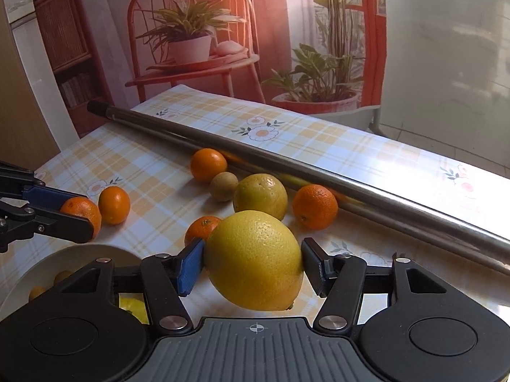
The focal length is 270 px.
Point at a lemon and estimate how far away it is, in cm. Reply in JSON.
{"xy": [253, 260], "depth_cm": 12.1}
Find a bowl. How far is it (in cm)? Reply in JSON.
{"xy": [85, 252], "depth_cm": 19.7}
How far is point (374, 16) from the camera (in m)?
0.770
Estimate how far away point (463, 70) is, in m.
0.816
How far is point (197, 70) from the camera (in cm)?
83.1
